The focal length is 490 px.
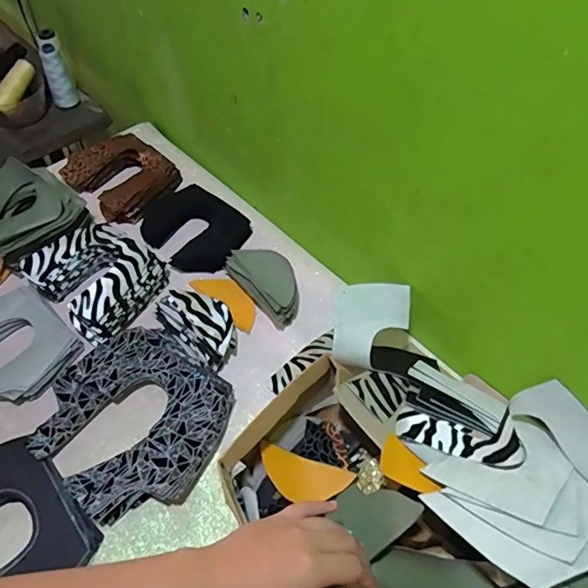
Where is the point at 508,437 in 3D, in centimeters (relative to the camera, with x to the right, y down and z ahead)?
(21.0, 14.1, 50.2)

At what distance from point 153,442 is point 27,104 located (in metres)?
0.70

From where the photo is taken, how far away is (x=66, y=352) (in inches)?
23.23

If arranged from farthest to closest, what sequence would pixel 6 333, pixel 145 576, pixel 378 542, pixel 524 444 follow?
pixel 6 333
pixel 524 444
pixel 378 542
pixel 145 576

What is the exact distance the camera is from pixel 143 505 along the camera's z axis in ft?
1.68

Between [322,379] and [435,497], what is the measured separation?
0.487 feet

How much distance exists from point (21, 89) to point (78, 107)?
0.332ft

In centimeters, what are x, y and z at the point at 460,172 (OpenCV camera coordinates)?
(15.7, -11.5, 47.5)

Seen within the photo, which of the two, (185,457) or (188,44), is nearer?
(185,457)

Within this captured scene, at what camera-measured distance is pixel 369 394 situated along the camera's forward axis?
0.52 meters

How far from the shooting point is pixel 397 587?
1.502 ft

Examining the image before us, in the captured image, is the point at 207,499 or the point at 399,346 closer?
the point at 207,499

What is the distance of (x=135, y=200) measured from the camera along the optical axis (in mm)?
750

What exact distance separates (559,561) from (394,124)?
1.307 feet

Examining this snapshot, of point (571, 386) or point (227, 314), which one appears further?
point (227, 314)

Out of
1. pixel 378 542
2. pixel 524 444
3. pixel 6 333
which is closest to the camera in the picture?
pixel 378 542

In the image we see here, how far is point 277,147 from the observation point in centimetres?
64.8

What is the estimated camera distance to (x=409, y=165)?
0.51 meters

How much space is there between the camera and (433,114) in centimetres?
46.4

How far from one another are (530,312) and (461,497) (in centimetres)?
18.5

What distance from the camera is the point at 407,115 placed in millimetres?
481

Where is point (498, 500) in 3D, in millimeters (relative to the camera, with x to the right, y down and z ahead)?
(171, 173, 428)

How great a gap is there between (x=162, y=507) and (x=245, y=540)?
180mm
